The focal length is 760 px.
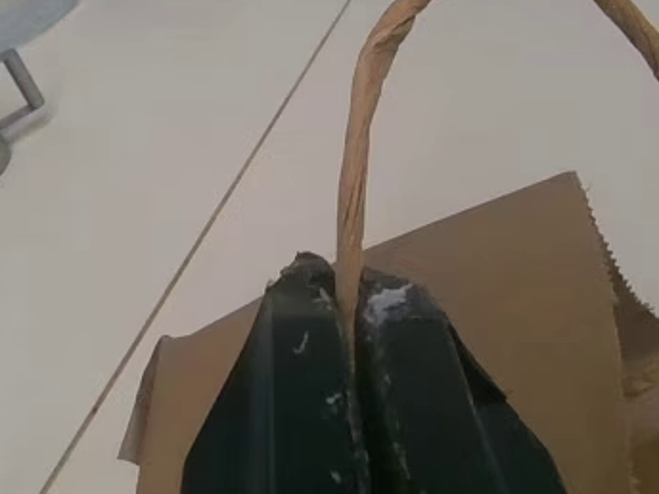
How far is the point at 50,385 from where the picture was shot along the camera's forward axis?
36.0 cm

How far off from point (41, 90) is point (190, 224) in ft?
0.781

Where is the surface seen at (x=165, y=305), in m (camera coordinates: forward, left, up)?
(0.383, 0.084, -0.030)

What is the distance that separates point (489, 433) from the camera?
0.068 meters

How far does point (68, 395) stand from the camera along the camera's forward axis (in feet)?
1.162

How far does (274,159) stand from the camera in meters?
0.448

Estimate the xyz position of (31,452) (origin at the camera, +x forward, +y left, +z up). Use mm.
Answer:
(335, 135, -93)

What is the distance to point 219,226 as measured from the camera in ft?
1.370

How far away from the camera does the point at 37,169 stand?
49.7cm

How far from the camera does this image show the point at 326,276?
88 mm

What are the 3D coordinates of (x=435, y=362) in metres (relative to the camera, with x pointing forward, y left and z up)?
(0.072, -0.010, -0.011)

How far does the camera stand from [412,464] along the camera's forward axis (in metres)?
0.062

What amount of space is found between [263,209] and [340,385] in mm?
354

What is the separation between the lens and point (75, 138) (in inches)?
20.24
